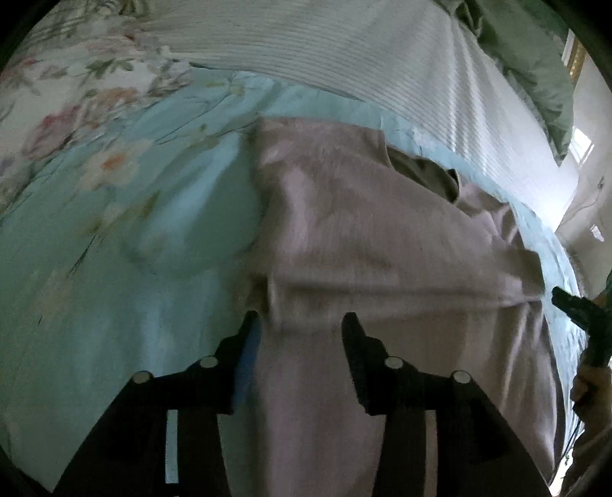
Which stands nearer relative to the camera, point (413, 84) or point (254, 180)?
point (254, 180)

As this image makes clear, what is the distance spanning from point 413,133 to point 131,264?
1.538 ft

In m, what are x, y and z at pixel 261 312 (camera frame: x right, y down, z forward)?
(-0.026, 0.037, 0.154)

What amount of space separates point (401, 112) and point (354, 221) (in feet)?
1.116

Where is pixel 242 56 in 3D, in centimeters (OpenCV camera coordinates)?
(-10.5, -36.3, 30.6)

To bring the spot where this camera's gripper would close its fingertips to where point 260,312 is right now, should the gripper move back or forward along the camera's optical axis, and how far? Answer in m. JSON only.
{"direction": "forward", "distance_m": 0.023}

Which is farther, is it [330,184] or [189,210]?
[330,184]

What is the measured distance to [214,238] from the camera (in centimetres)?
17.3

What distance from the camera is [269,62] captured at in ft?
1.040

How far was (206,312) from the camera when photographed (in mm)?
143

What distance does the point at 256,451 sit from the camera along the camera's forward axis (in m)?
0.103

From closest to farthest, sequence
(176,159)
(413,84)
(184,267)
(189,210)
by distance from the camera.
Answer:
(184,267) < (189,210) < (176,159) < (413,84)

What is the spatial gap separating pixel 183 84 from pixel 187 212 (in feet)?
0.938

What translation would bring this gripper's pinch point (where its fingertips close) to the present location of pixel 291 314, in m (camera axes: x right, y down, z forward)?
(-0.006, 0.005, 0.027)

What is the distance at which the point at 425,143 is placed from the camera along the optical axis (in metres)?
0.367

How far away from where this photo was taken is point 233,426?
10.8cm

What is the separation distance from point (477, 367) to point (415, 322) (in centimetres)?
10.3

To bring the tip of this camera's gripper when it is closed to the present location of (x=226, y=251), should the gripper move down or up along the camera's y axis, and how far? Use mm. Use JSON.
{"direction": "up", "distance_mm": 38}

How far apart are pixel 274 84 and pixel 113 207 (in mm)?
321

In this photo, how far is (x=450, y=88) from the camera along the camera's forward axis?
12.27 inches

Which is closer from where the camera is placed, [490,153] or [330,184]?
[330,184]

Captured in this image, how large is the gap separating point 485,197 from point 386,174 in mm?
284

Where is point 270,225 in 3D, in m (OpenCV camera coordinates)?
(-0.024, -0.025, 0.187)

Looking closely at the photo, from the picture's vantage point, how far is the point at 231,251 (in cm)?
17.2

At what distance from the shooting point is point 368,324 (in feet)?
0.572

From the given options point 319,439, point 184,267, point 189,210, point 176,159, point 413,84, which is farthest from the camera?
point 413,84

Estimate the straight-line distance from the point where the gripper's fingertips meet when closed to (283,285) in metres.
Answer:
0.038
